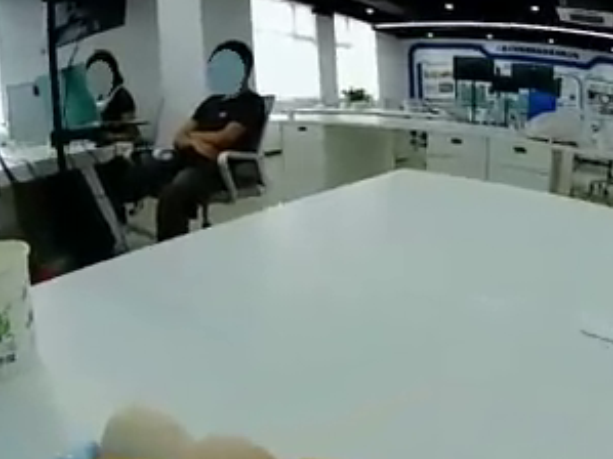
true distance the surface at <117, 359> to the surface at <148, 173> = 205 cm
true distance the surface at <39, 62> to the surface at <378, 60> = 504 cm
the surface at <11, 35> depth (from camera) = 354 cm
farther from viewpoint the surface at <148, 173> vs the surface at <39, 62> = the surface at <39, 62>
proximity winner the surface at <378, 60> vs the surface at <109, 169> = the surface at <109, 169>
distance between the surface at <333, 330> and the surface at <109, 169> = 204 cm
